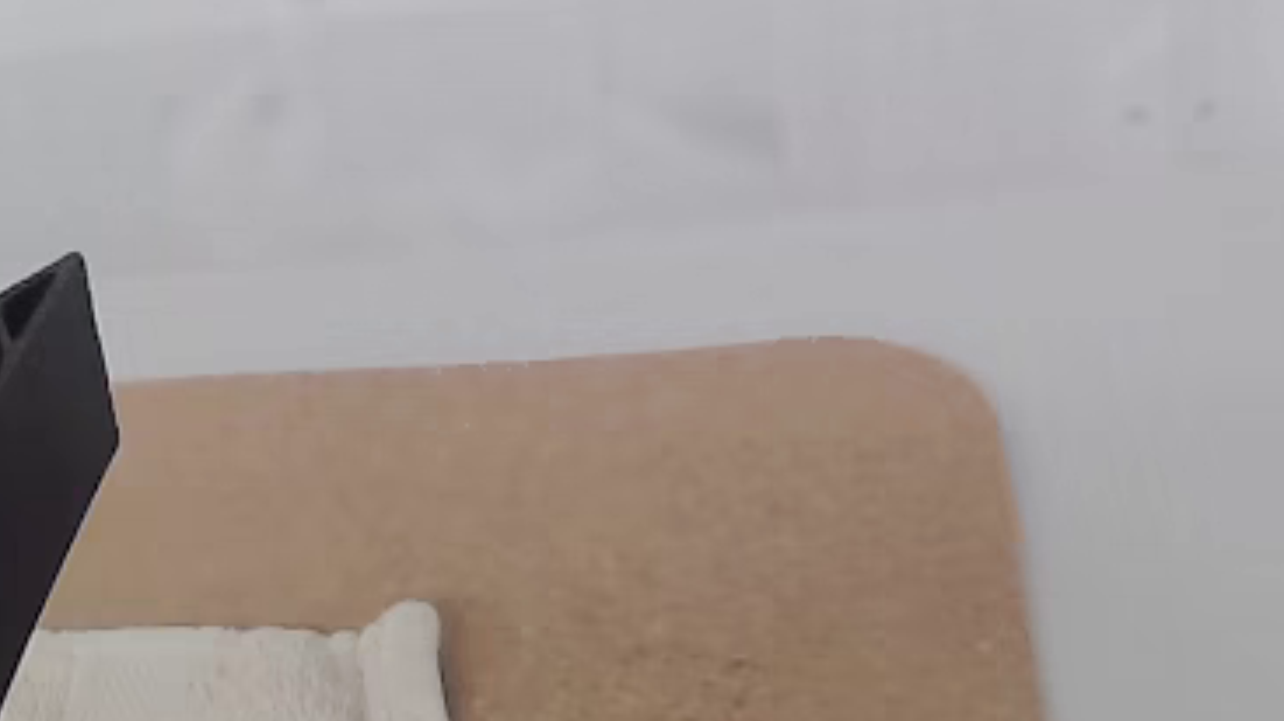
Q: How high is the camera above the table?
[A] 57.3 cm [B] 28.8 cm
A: B
